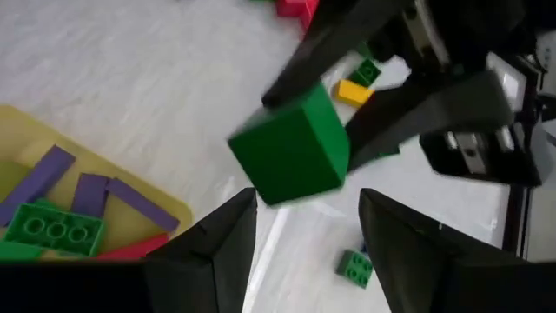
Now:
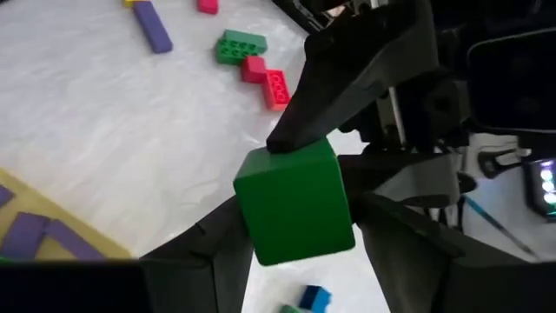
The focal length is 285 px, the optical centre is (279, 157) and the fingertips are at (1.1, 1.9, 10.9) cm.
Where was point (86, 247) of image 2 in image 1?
[146, 202]
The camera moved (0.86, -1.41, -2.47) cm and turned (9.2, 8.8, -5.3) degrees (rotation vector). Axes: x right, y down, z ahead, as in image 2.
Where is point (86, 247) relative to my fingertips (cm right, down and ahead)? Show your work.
In image 1: (146, 202)
Lens distortion: small, but there's too little parallax to triangulate reliably
Depth by eye ≈ 27.1 cm
Right of the camera ≈ -18.6 cm
Down from the camera ≈ 8.6 cm
Offset = (right, down, depth) − fingertips = (-18.6, 8.6, 27.1) − (1.1, 1.9, 10.9) = (-19.7, 6.7, 16.2) cm
Between the fingers? no
